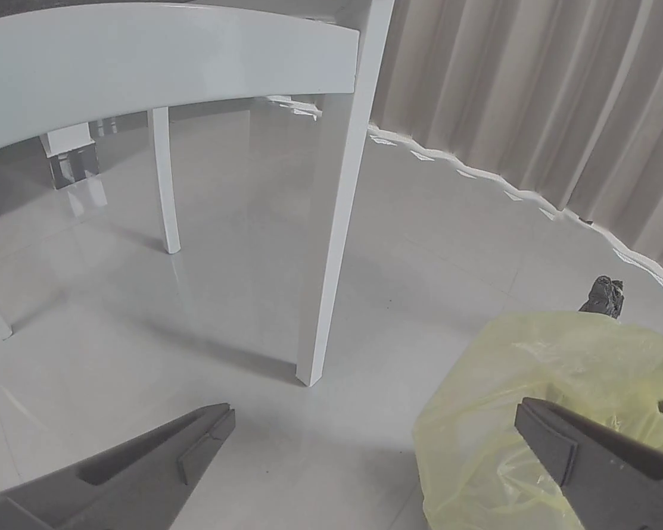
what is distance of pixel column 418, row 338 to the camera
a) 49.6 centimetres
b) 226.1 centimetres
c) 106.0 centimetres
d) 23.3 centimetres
a)

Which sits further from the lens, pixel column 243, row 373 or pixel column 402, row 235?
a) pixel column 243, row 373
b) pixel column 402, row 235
b)

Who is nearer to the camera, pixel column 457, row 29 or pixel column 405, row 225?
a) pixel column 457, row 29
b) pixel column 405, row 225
b)

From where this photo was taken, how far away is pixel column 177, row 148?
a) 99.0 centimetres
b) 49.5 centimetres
a)

